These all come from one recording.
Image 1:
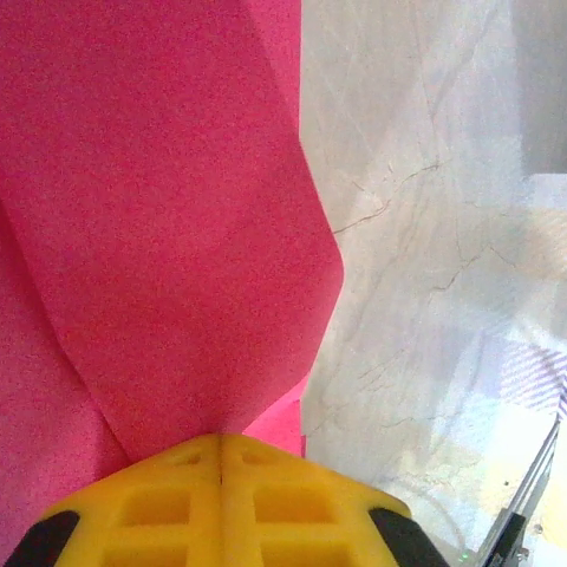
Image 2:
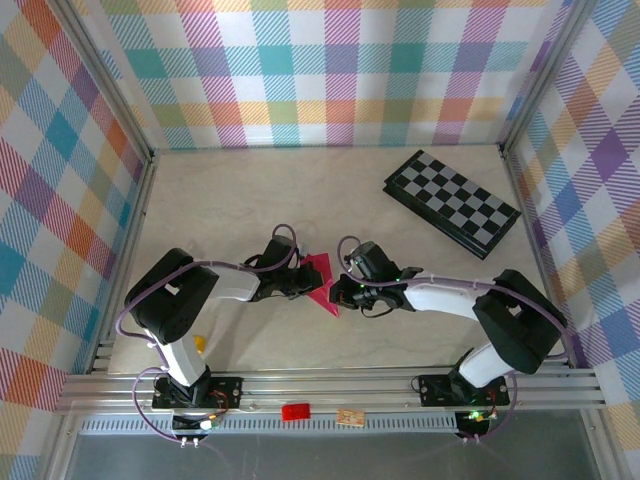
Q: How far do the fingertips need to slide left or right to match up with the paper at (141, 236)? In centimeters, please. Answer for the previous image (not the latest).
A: Left 1.2 centimeters.
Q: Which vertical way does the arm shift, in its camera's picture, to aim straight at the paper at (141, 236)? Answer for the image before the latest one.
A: Up.
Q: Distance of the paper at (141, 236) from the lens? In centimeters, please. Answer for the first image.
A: Roughly 7.1 centimeters.
